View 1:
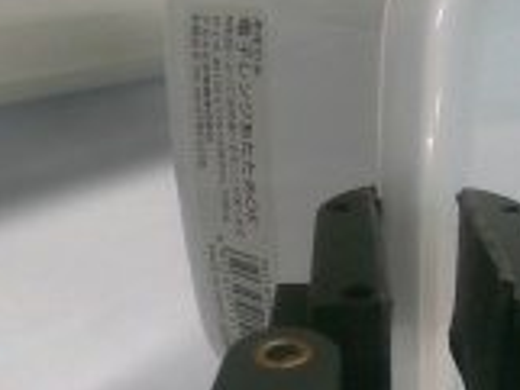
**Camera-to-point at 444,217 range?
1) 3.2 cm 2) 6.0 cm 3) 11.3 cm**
3)

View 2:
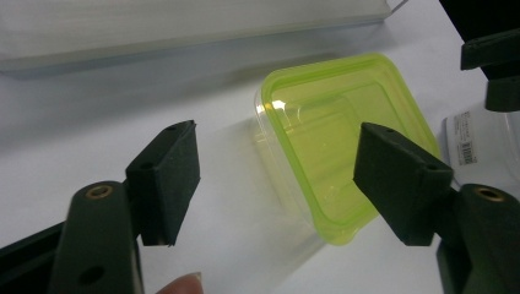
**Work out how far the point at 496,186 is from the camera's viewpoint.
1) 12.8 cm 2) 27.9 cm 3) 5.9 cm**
2)

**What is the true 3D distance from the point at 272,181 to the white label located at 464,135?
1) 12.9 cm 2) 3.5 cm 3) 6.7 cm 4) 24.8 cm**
4)

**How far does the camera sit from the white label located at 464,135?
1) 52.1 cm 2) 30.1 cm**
2)

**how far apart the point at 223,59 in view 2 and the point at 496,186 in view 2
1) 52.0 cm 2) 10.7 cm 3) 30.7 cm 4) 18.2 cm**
3)

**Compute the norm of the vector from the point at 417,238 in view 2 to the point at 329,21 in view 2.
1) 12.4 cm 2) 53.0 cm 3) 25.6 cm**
3)

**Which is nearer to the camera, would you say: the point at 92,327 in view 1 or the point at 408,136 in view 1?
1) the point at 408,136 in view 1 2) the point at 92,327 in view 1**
1)

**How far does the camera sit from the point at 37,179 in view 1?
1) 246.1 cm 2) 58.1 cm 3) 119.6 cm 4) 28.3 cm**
4)

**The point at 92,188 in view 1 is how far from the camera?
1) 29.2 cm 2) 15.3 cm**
1)

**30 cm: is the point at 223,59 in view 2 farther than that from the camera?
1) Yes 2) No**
2)

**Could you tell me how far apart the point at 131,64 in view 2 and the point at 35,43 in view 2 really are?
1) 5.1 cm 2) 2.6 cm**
1)

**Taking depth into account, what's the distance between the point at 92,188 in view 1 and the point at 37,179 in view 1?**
2.0 cm.

